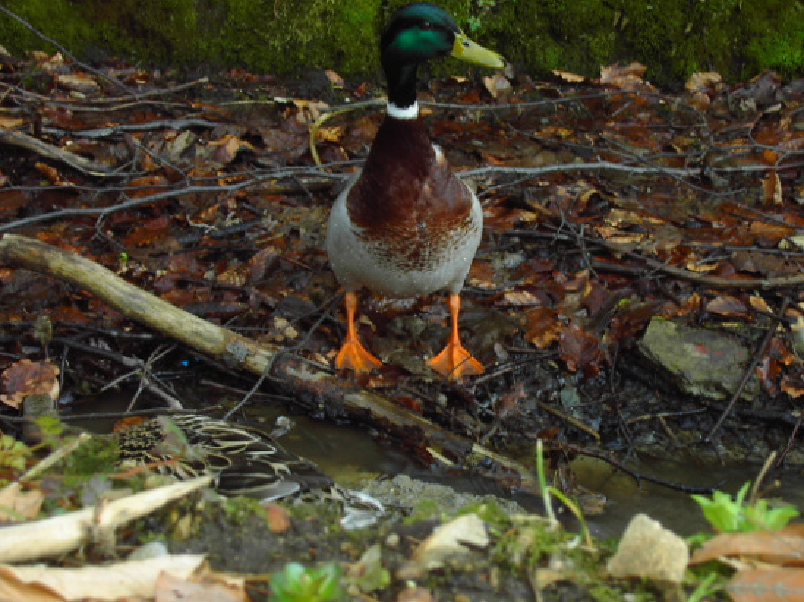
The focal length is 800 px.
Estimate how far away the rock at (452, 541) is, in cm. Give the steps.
Opposite edges: (415, 557), (486, 526)
Real span ~ 13.8 cm
Apparent span = sqrt((486 - 415)**2 + (557 - 526)**2) = 77 px
Distance = focal length * real span / apparent span = 800 * 13.8 / 77 = 143.4 cm
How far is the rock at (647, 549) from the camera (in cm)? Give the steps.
Opposite edges: (619, 541), (685, 577)
Real span ~ 12.8 cm
Apparent span = sqrt((685 - 619)**2 + (577 - 541)**2) = 75 px
Distance = focal length * real span / apparent span = 800 * 12.8 / 75 = 136.5 cm
